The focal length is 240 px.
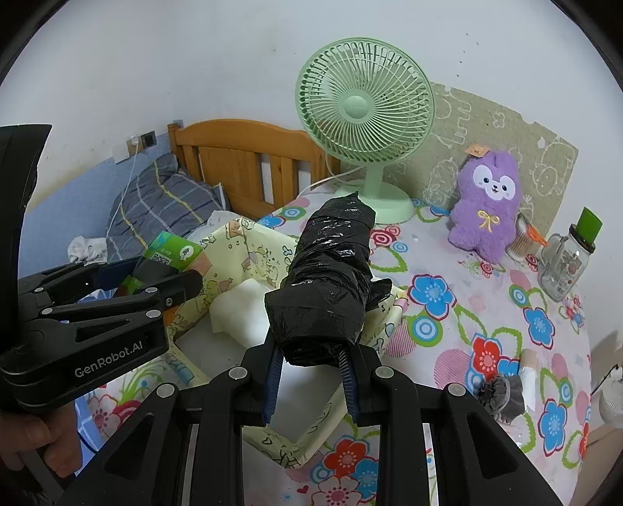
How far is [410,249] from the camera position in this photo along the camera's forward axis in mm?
376

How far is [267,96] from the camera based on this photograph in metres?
0.580

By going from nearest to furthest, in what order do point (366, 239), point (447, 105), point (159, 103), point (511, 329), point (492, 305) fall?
point (366, 239) < point (511, 329) < point (492, 305) < point (447, 105) < point (159, 103)

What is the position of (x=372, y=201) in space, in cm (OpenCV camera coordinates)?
(12.4, -12.9, 45.1)

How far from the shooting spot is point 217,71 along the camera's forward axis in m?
0.607

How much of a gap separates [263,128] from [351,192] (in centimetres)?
37.6

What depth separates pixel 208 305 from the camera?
0.255 metres

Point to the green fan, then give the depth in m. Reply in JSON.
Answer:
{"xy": [365, 113], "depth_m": 0.274}

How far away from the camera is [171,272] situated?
136 mm

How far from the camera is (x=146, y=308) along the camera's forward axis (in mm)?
97

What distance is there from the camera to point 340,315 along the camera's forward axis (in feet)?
0.303

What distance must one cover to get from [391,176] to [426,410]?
563 mm

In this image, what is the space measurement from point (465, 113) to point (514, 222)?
0.780ft

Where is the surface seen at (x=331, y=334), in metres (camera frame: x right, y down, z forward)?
(0.008, 0.026, 0.088)

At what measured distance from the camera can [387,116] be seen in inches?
10.56

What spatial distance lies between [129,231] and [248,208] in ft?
1.613

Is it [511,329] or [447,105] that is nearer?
[511,329]

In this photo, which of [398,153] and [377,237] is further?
[377,237]
